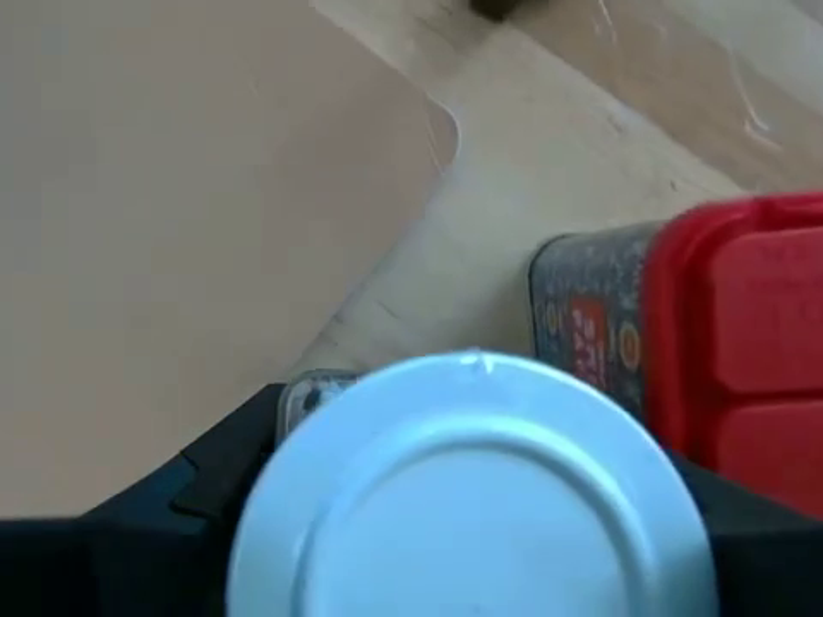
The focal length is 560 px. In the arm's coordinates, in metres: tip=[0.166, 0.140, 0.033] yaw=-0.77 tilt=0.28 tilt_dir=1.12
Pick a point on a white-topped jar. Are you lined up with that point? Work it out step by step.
White-topped jar: pixel (479, 485)
Where the gripper would land: (407, 406)
Offset right in the image ≈ 0.006 m
Offset up in the image ≈ 0.007 m (measured in the arm's xy plane; from this camera angle, the point appears below the landing spot)
Image right, in the arm's axes = (cos(yaw), sin(yaw)) = (cos(-0.77), sin(-0.77)) = (0.718, -0.696)
Image up, in the arm's axes = (-sin(yaw), cos(yaw)) = (0.696, 0.718)
Move = offset right · image right + offset up · image up = 0.006 · (0.718, -0.696) + 0.007 · (0.696, 0.718) = (0.009, 0.001) m
New position = tip + move = (0.166, 0.140) + (0.009, 0.001) = (0.175, 0.141) m
Length of the move = √(0.009² + 0.001²) = 0.009 m
Lined up (within 0.02 m)? 0.009 < 0.02, so yes
